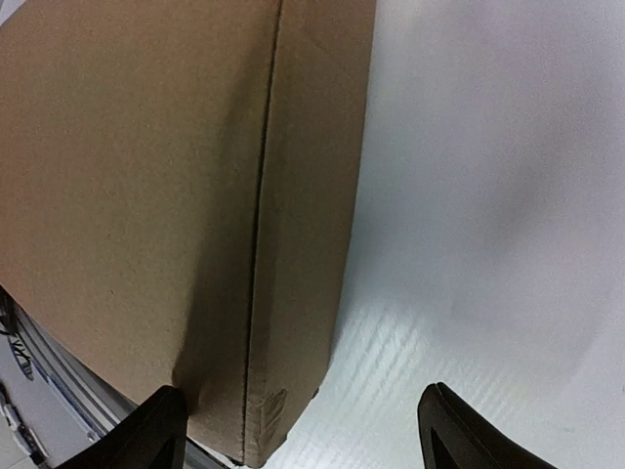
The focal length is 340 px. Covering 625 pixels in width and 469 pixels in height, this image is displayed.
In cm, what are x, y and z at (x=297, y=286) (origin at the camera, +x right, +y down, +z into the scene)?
(-0.2, 1.3, 8.5)

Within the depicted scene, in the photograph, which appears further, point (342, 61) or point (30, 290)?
point (30, 290)

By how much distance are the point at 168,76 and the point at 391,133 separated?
0.253ft

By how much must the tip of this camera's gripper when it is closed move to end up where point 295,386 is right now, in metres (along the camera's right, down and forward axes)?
(-0.003, -0.004, 0.006)

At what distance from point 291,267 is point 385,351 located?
0.07 meters

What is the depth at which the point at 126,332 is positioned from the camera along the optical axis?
93mm

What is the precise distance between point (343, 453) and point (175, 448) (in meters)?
0.10

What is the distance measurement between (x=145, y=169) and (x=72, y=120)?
4.2cm

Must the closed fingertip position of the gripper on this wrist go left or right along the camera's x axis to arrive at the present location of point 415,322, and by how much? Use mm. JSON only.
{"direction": "right", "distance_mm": 43}

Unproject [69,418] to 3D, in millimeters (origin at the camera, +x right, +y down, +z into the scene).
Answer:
(-256, 199, 264)

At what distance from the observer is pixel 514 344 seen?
10.7 centimetres

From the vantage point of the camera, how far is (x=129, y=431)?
0.211 feet

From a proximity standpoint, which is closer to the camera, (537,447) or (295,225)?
(295,225)

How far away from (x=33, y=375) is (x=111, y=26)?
42.6 centimetres

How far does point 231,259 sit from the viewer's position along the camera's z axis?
71 mm

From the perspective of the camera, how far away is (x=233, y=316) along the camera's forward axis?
74 mm

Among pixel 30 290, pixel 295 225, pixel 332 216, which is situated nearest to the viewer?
pixel 295 225

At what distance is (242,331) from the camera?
0.07m

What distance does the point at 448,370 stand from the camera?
118mm

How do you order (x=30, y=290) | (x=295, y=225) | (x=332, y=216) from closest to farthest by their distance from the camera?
1. (x=295, y=225)
2. (x=332, y=216)
3. (x=30, y=290)

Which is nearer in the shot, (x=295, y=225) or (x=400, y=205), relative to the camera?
(x=295, y=225)

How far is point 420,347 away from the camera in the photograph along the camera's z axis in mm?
122

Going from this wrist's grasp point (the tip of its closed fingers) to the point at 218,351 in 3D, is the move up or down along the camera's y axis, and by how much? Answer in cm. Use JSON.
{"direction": "up", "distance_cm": 2.3}

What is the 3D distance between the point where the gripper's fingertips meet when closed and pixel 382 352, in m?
0.05

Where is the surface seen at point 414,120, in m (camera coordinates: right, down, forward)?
(0.038, -0.040, 0.110)

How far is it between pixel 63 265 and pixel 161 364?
0.06m

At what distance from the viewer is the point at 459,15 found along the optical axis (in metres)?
0.10
